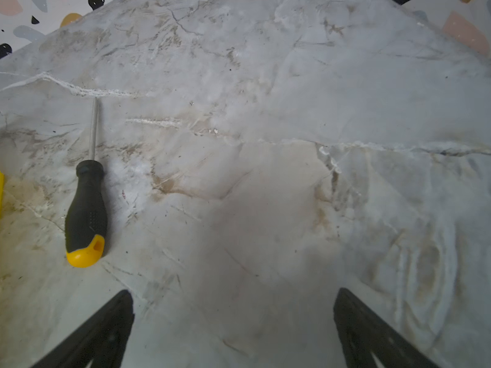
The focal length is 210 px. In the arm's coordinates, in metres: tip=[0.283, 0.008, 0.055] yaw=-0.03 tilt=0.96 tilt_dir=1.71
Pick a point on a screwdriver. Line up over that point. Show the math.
Screwdriver: at (86, 221)
Where the gripper would land: (248, 297)
Offset right in the picture ≈ -0.116 m
Offset up in the picture ≈ 0.049 m
Picture right, in the arm's axes = (cos(yaw), sin(yaw)) = (cos(-0.03), sin(-0.03)) = (1.000, -0.030)
Picture up, in the arm's axes = (-sin(yaw), cos(yaw)) = (0.030, 1.000)
Move = offset right × picture right + offset up × picture up = -0.116 × (1.000, -0.030) + 0.049 × (0.030, 1.000) = (-0.115, 0.052) m
Goal = tip + move = (0.283, 0.008) + (-0.115, 0.052) = (0.168, 0.060) m
Length of the move = √((-0.115)² + 0.052²) = 0.126 m
Lined up already (within 0.02 m)? 0.126 ≥ 0.02, so no
